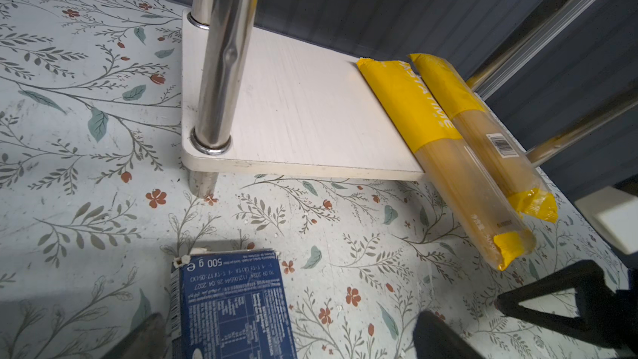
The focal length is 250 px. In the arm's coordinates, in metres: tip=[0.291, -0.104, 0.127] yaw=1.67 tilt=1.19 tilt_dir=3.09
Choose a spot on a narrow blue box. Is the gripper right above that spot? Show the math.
Narrow blue box: at (238, 343)
Spot straight below the gripper: (241, 354)
Error right in the picture ≈ -0.002 m
Error up in the picture ≈ 0.005 m
Picture right, in the arm's axes = (cos(yaw), sin(yaw)) = (cos(1.67), sin(1.67)) = (-0.099, 0.995)
Picture up, in the arm's axes = (-sin(yaw), cos(yaw)) = (-0.995, -0.099)
Move = error right · picture right + error up · picture up = -0.002 · (-0.099, 0.995) + 0.005 · (-0.995, -0.099) = (-0.005, -0.002) m
New position = tip + move = (0.291, -0.104) + (-0.005, -0.002) = (0.286, -0.106) m
Distance to move = √((-0.005)² + (-0.002)²) = 0.005 m
Lined up (within 0.02 m)? 0.005 < 0.02, so yes
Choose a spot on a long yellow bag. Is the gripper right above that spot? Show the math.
Long yellow bag: at (499, 234)
Spot straight below the gripper: (241, 354)
Error right in the picture ≈ 0.210 m
Error up in the picture ≈ 0.087 m
Picture right, in the arm's axes = (cos(yaw), sin(yaw)) = (cos(1.67), sin(1.67)) = (-0.099, 0.995)
Picture up, in the arm's axes = (-sin(yaw), cos(yaw)) = (-0.995, -0.099)
Move = error right · picture right + error up · picture up = 0.210 · (-0.099, 0.995) + 0.087 · (-0.995, -0.099) = (-0.107, 0.200) m
New position = tip + move = (0.291, -0.104) + (-0.107, 0.200) = (0.184, 0.096) m
Distance to move = √((-0.107)² + 0.200²) = 0.227 m
Lined up (within 0.02 m)? 0.227 ≥ 0.02, so no
